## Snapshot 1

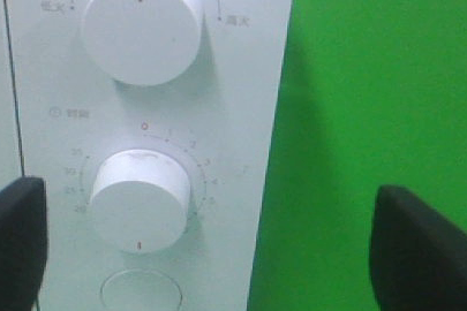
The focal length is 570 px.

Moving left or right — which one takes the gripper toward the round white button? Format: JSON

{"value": "left"}

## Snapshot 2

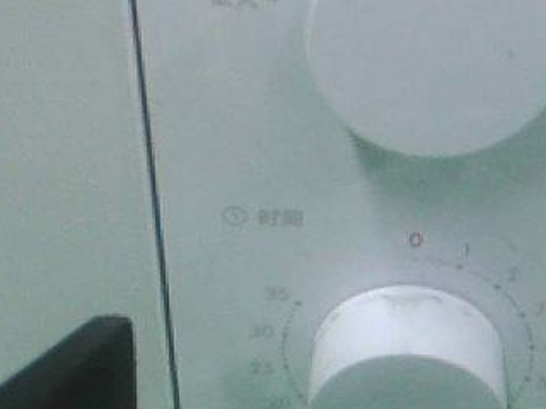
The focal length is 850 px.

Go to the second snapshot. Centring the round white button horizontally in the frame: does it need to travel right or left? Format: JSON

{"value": "left"}

